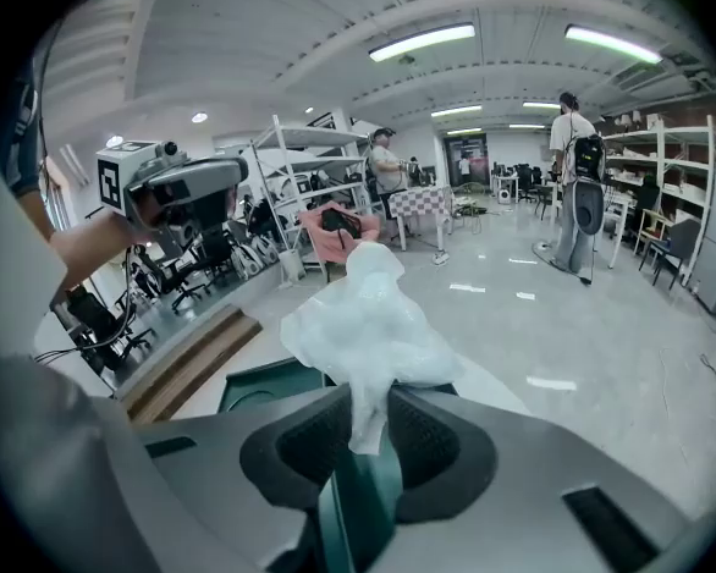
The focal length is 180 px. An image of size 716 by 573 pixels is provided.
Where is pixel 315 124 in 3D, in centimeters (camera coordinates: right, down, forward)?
(-251.6, -934.8, 862.4)

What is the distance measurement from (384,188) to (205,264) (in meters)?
3.779

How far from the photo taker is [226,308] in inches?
97.44

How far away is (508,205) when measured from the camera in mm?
5402

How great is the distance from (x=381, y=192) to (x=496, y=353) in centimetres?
319.6

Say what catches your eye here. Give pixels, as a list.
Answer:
- green box (258, 381)

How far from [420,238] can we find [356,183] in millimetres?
1816

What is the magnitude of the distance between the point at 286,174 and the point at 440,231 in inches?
106.61

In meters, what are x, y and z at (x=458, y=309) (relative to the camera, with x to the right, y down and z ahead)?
(1.004, 0.229, 1.685)

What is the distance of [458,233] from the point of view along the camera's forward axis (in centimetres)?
353.3

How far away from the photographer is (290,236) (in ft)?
13.127

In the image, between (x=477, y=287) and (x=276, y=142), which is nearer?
(x=477, y=287)

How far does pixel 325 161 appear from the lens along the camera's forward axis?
3.124 meters

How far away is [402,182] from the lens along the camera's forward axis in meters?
3.000

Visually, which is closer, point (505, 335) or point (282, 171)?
point (505, 335)

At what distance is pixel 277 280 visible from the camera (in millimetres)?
3457

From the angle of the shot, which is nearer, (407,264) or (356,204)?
(407,264)

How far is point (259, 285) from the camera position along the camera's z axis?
3.168 m
